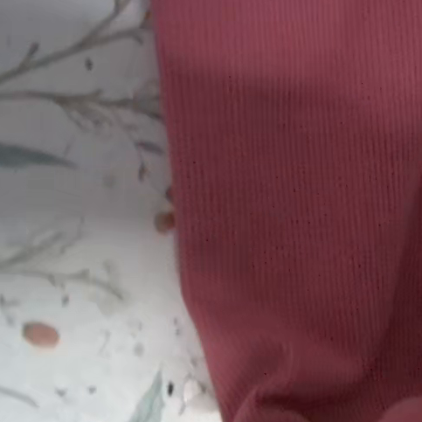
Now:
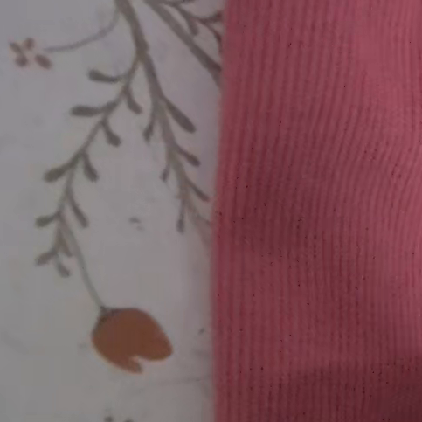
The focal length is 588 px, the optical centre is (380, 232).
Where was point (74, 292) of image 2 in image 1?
out of view
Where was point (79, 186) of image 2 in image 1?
out of view
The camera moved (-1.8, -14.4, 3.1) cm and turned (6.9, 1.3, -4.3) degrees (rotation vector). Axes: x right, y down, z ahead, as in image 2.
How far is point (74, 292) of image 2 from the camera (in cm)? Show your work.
Same point in image 1: out of view, so can't triangulate
Estimated depth: about 8.7 cm
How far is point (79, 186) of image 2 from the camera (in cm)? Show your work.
Same point in image 1: out of view, so can't triangulate
Estimated depth: about 8.6 cm
